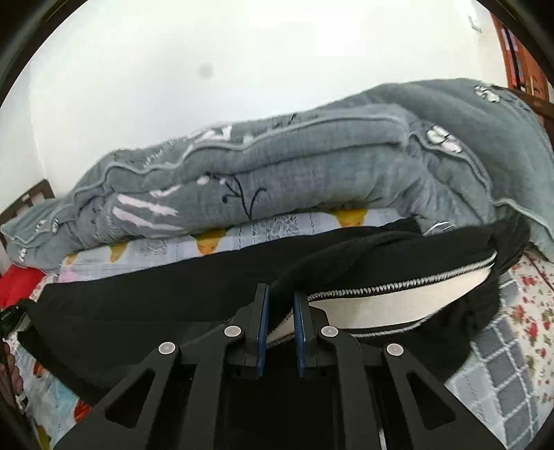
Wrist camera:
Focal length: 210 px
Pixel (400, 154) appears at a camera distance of 266 mm.
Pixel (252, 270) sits 281 mm from the camera.
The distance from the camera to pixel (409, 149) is 276 mm.
